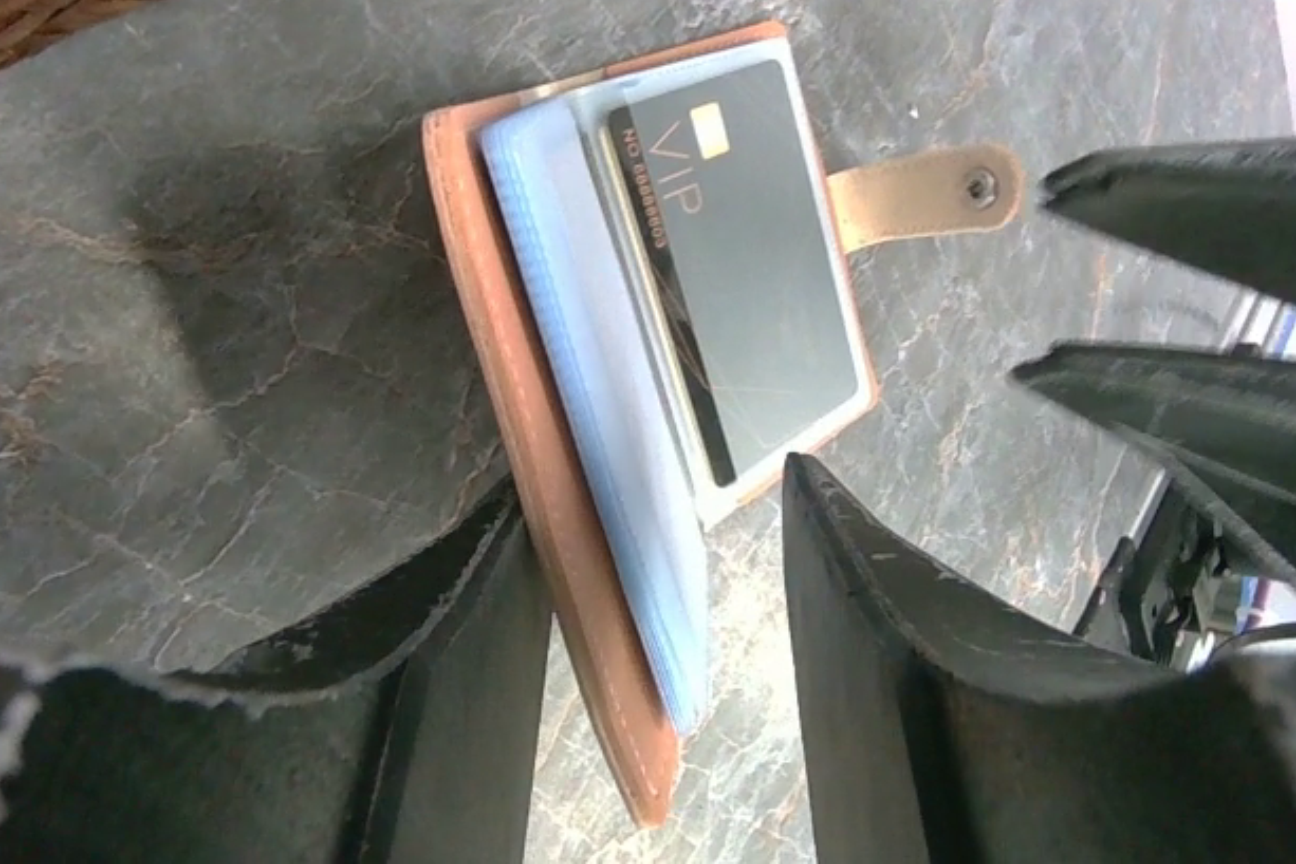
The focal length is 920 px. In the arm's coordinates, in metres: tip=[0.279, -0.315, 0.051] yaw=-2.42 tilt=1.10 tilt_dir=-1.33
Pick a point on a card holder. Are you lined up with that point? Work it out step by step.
Card holder: at (937, 193)
Where the gripper would land if it went straight down: (528, 458)
Offset right in the picture ≈ 0.100 m
Offset up in the picture ≈ 0.061 m
Picture right, in the arm's axes = (cos(yaw), sin(yaw)) = (cos(-2.42), sin(-2.42)) = (-0.751, -0.661)
Picture up, in the arm's axes = (-sin(yaw), cos(yaw)) = (0.661, -0.751)
Move = offset right × picture right + offset up × picture up = 0.100 × (-0.751, -0.661) + 0.061 × (0.661, -0.751) = (-0.035, -0.112) m
Goal = tip + move = (0.279, -0.315) + (-0.035, -0.112) = (0.244, -0.427) m
Length of the move = √((-0.035)² + (-0.112)²) = 0.117 m
Lined up (within 0.02 m)? 0.117 ≥ 0.02, so no
